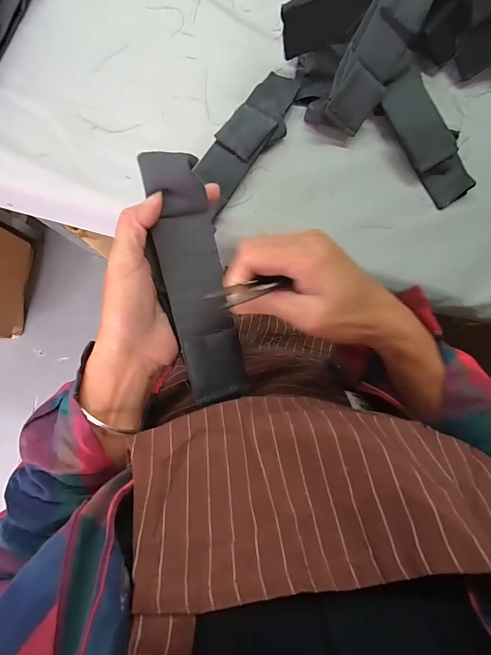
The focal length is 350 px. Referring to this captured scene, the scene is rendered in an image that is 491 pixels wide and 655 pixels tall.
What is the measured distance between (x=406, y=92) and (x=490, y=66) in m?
0.111

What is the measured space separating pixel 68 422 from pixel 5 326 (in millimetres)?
921

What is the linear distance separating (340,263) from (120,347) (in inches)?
6.17

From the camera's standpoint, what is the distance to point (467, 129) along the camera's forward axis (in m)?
0.389

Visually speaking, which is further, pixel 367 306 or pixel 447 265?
pixel 447 265

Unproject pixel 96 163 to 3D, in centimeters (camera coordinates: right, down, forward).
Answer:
(-16.5, -18.3, 38.7)

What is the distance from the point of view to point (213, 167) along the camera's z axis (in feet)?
1.204

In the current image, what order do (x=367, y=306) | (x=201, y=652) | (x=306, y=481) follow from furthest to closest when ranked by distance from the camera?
(x=367, y=306)
(x=306, y=481)
(x=201, y=652)

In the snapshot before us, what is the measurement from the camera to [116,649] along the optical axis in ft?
0.415

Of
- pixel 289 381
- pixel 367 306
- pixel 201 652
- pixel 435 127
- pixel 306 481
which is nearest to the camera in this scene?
pixel 201 652

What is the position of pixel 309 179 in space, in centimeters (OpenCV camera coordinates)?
(7.0, -16.3, 38.3)

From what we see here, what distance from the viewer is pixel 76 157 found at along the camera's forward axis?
38.4 centimetres

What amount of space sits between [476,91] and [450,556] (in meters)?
0.475

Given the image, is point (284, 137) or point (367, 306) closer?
point (367, 306)

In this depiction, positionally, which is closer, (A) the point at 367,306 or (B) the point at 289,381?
(A) the point at 367,306

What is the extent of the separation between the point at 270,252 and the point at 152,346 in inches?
4.16

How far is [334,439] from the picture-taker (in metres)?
0.200

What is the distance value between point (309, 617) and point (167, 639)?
0.063m

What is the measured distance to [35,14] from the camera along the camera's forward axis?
1.252 feet

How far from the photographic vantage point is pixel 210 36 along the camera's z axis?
1.284 ft

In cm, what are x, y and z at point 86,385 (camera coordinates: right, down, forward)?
(-11.2, 4.1, 24.6)

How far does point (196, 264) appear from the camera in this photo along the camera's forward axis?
260mm

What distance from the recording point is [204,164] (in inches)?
14.43
